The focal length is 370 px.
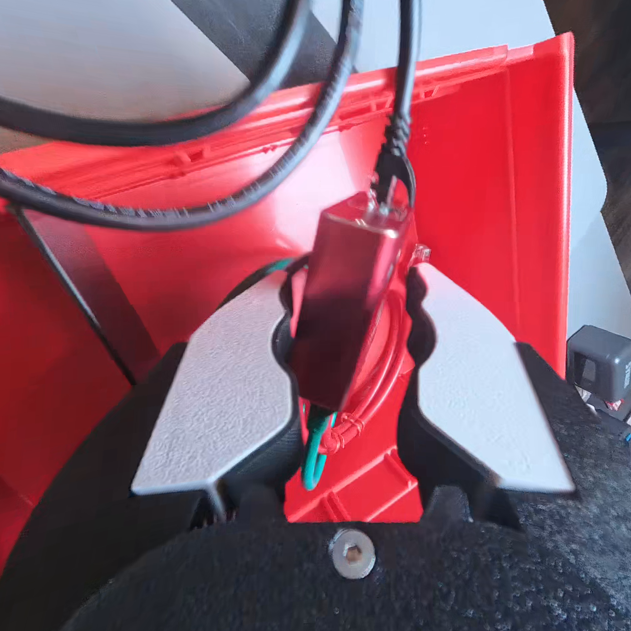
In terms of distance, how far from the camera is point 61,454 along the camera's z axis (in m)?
0.21

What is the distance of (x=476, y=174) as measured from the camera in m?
0.18

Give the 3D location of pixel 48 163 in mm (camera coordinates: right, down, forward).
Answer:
(-56, -33, 83)

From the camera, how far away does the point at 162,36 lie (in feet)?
0.53

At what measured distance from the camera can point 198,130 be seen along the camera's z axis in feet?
0.30

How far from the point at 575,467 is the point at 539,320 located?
0.15 meters

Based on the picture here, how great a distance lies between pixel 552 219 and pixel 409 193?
0.299 ft

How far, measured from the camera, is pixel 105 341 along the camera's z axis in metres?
0.14

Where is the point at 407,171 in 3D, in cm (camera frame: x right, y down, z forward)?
(2.8, -4.4, 10.5)

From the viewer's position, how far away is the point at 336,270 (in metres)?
0.10

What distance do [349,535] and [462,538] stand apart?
16 millimetres

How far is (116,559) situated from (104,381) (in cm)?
16.2

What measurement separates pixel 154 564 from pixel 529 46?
186 mm

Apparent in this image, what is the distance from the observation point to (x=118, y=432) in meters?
0.08

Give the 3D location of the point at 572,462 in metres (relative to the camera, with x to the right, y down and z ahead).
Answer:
(0.046, 0.026, 0.061)

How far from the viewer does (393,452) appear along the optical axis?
234mm

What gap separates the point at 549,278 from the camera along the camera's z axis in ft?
0.57

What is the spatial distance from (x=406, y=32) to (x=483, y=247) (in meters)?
0.13
